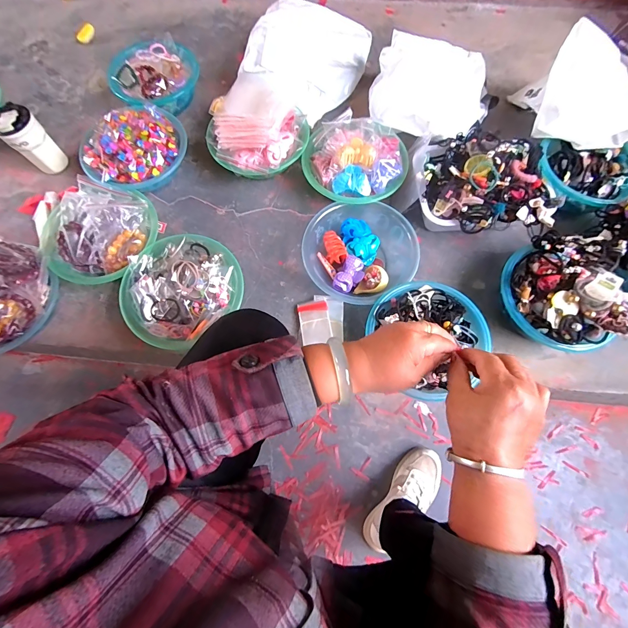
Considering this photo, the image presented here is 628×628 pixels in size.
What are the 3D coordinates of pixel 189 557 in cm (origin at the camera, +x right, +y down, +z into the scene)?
(-9.1, 17.7, 22.6)

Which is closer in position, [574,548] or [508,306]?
[508,306]

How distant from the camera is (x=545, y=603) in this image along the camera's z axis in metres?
0.240

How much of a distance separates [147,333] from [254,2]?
1.098 meters

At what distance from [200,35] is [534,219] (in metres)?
1.065

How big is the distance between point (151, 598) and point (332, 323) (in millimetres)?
519

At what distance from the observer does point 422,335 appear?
1.034 feet

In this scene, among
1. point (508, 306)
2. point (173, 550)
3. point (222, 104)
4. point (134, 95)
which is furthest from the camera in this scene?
point (134, 95)

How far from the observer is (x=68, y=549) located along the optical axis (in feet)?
0.561

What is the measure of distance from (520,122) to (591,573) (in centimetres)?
111.6

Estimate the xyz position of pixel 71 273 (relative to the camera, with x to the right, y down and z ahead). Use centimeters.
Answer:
(-52.5, -8.8, 66.1)

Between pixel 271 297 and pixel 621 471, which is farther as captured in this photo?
pixel 621 471

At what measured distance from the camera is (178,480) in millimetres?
295

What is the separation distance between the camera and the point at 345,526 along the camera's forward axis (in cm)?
72.6

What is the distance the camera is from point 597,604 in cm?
68.9

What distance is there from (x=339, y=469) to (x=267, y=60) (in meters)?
1.004

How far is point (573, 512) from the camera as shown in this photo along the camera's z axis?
749 millimetres

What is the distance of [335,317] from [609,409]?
75.6 cm

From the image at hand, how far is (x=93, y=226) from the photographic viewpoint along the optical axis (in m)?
0.648

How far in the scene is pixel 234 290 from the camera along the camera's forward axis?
25.06 inches

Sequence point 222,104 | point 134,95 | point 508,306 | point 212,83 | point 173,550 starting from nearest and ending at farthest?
point 173,550 < point 508,306 < point 222,104 < point 134,95 < point 212,83

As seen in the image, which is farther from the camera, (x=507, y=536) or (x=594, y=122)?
(x=594, y=122)

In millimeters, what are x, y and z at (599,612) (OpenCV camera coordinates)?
(603, 631, 684)
